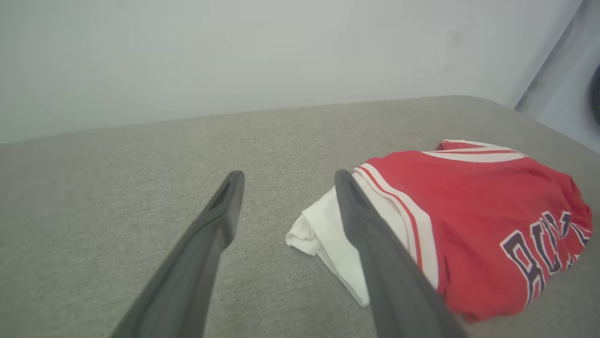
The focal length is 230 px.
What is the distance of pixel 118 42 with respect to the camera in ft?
1.353

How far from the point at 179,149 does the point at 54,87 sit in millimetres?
367

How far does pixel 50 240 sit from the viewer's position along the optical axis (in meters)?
0.185

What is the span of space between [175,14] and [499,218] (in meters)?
0.567

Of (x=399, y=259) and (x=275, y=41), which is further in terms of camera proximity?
(x=275, y=41)

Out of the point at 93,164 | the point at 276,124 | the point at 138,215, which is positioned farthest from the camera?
the point at 276,124

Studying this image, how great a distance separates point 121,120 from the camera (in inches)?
19.53

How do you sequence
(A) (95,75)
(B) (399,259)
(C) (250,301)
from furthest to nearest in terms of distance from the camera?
(A) (95,75) > (C) (250,301) > (B) (399,259)

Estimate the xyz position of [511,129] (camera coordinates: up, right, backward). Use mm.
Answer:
(61, 403, -414)

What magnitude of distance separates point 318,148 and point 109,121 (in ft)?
1.587

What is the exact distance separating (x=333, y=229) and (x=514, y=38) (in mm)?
988

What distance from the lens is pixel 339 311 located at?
6.46 inches

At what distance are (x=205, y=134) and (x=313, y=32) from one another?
35.6 centimetres

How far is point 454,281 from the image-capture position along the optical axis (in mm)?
157

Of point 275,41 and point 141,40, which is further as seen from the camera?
point 275,41

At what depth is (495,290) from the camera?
6.04 inches

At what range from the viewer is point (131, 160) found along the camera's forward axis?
0.277 m

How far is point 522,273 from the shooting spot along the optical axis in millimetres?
158

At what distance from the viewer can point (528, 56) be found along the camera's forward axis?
2.574ft

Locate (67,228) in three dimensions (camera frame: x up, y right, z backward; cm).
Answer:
(-6.0, -21.0, -19.6)

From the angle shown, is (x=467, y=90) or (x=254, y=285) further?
(x=467, y=90)

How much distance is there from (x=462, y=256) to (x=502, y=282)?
30 mm

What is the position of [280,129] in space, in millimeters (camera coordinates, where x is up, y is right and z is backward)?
(51, -29, -357)
